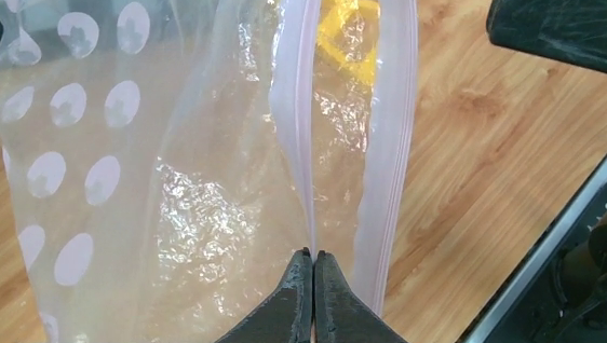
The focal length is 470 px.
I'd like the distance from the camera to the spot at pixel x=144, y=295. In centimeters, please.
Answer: 20.8 cm
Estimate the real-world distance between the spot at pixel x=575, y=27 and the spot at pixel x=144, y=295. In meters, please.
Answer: 0.190 m
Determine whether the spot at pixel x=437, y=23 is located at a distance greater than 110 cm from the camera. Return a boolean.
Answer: false
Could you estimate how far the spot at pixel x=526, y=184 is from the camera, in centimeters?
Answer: 39.2 cm
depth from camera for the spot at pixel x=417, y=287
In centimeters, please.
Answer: 35.4 cm
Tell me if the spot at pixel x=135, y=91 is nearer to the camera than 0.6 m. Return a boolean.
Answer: true
